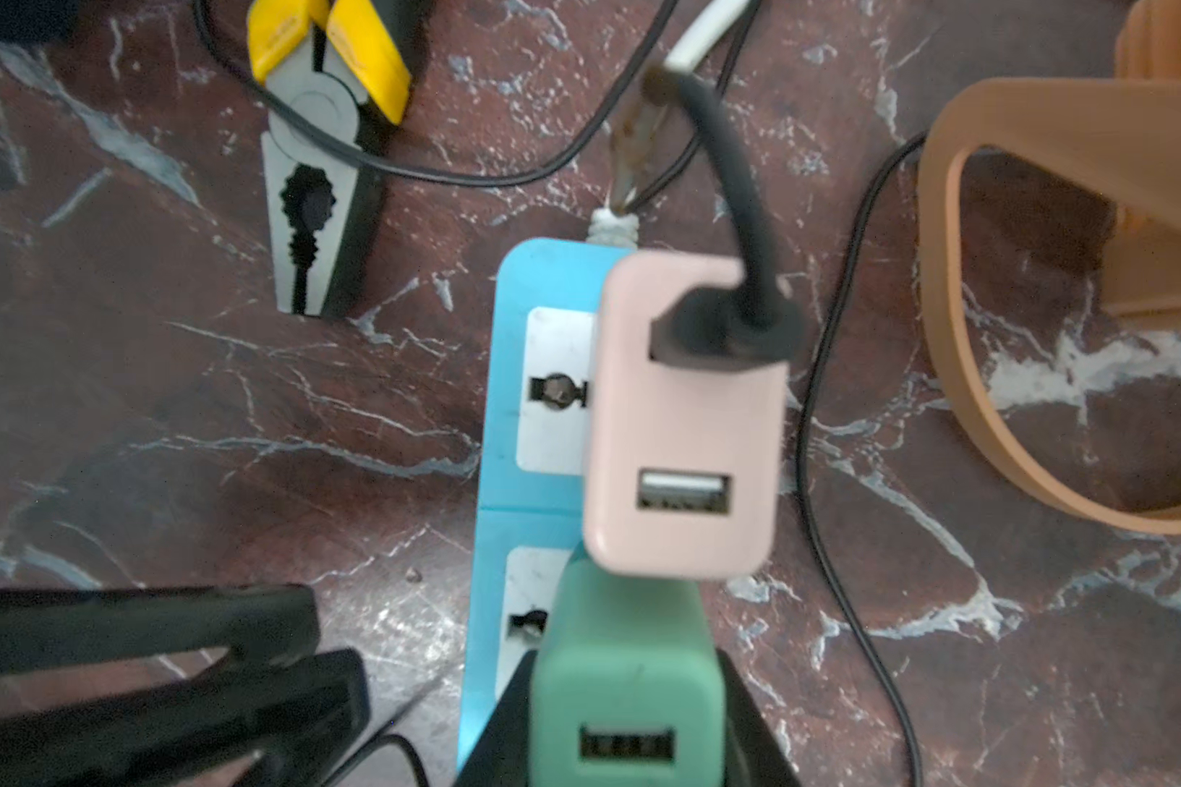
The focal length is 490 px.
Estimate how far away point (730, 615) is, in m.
0.14
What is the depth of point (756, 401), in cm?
6.4
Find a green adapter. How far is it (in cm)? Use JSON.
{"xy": [607, 641], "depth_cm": 6.7}
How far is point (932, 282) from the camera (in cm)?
13.9
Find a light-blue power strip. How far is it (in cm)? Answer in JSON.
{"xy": [554, 270], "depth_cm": 10.6}
